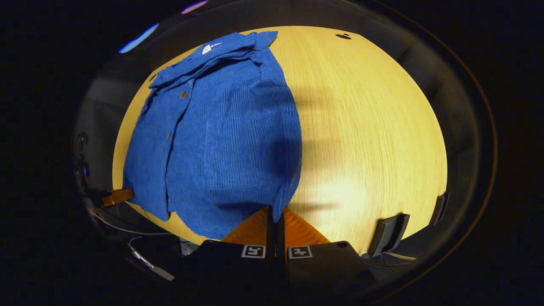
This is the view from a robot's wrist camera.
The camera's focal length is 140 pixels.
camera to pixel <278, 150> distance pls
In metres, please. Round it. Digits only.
0.15
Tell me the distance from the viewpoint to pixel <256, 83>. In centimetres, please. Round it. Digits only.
18
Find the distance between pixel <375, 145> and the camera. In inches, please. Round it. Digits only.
6
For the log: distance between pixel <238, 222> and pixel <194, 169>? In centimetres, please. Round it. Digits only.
10
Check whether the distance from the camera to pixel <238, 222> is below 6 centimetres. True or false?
False
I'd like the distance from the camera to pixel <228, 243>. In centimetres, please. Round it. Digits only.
7
